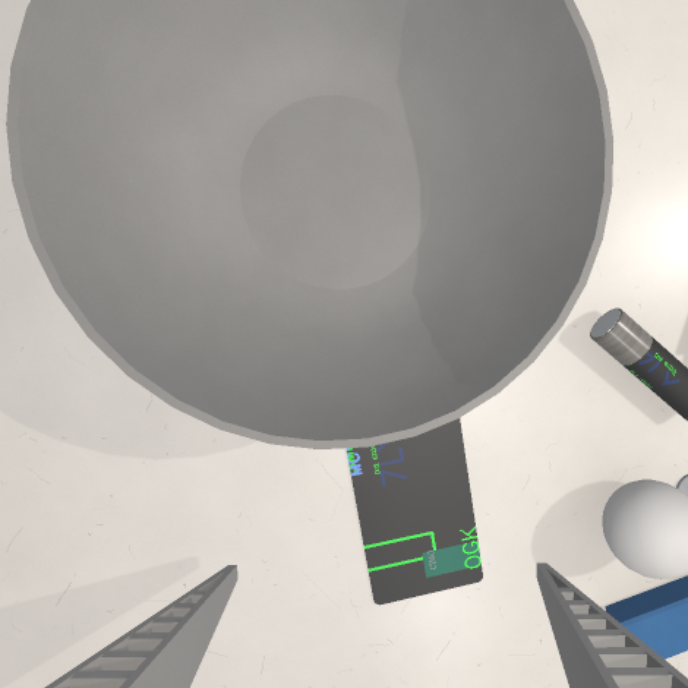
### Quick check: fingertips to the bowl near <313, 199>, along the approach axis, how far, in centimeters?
Looking down the gripper's axis, the fingertips are behind the bowl near <313, 199> by 8.7 cm.

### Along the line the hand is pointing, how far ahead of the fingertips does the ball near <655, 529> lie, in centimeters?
Along where the gripper points, the separation between its tips and the ball near <655, 529> is 6.6 cm.

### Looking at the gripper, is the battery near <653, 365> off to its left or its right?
The battery near <653, 365> lies to the gripper's right.

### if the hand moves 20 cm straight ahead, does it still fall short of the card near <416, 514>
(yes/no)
No.

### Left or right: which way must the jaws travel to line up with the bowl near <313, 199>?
Compared with the jaws, the bowl near <313, 199> is off to the left.

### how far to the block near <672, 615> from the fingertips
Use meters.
Right now, the block near <672, 615> is 0.180 m from the gripper tips.

